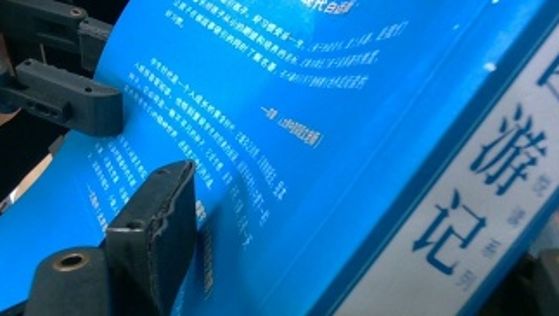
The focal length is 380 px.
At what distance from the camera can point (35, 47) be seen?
187 millimetres

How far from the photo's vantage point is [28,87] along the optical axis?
144 mm

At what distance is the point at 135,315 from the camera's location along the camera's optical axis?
70mm

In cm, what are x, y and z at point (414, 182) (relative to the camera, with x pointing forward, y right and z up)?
(7.2, 2.6, -0.5)

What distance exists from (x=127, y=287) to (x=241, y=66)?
0.083 metres

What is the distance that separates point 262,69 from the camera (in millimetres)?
122

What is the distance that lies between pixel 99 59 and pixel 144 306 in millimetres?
140

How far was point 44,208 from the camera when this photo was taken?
171mm

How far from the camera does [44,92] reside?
14.4 cm

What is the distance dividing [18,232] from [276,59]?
0.150 meters

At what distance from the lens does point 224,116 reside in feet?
0.406

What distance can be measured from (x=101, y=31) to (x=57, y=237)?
0.313 ft

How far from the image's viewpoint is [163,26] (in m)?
0.156

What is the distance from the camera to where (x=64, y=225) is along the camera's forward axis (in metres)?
0.157

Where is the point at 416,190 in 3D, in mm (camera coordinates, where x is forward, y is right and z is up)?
(73, 26, -6)

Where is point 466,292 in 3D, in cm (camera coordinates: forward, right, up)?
(6.4, 3.2, -2.3)

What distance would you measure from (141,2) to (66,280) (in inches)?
5.62
